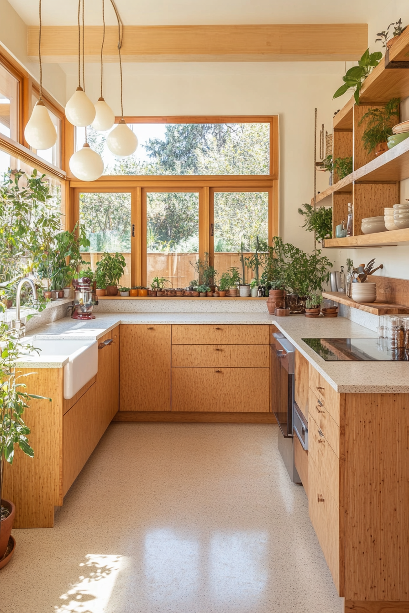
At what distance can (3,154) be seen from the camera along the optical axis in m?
3.37

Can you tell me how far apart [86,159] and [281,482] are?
2250 mm

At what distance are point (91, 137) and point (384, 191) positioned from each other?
299cm

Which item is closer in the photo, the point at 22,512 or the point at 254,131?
the point at 22,512

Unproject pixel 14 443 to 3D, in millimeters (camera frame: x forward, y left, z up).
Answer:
(2322, 909, -656)

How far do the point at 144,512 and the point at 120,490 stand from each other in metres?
0.32

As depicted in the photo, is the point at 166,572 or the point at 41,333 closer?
the point at 166,572

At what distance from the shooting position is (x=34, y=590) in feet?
6.64

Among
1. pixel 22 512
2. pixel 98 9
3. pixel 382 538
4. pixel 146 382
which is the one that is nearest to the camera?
pixel 382 538

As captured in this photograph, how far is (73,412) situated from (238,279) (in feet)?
8.04

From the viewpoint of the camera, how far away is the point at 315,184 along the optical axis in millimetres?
4617

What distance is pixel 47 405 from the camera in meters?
2.56

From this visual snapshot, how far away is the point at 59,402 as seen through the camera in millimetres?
2561

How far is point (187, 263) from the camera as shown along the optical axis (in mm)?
4871

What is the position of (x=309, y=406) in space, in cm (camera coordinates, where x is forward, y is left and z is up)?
(246, -53, -51)

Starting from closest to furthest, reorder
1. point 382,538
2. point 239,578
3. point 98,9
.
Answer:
point 382,538 < point 239,578 < point 98,9

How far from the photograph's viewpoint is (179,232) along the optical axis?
15.9 ft

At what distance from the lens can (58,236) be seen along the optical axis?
4180 mm

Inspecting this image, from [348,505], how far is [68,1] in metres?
3.46

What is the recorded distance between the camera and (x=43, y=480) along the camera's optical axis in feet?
8.42

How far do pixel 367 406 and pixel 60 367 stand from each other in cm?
156

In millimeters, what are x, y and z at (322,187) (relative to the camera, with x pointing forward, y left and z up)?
(4676, -1131, 1144)
